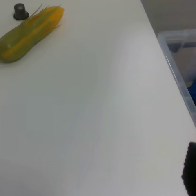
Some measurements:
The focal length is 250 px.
How far ahead of the fingertips is the corn at (27, 33), measured along the gripper's pointing direction? Answer: 0.408 meters.
Please state the horizontal and vertical adjustment that aligns the gripper's axis with the corn at (27, 33). Answer: 0.106 meters to the left; 0.007 meters up.
